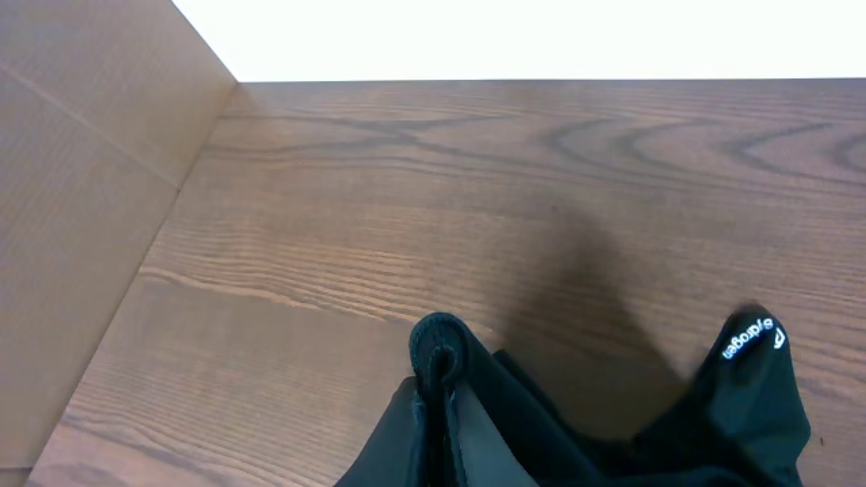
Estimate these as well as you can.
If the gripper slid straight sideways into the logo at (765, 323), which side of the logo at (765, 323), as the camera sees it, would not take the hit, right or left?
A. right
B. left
A. right

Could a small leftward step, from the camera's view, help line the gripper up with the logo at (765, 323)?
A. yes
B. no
B. no

